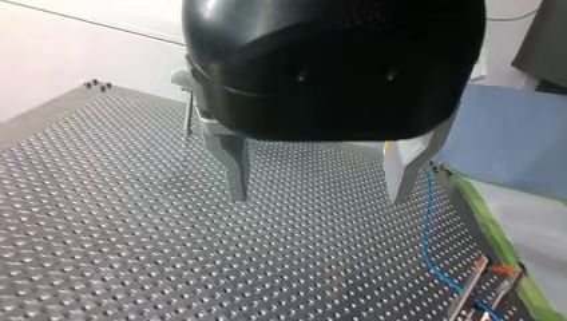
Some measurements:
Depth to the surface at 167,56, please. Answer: Approximately 130.1 centimetres.
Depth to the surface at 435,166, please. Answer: Approximately 93.4 centimetres.
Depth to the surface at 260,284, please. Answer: Approximately 45.2 centimetres.
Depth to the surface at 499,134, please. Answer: Approximately 111.1 centimetres.
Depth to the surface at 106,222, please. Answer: Approximately 48.4 centimetres.
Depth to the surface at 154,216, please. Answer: Approximately 51.8 centimetres.
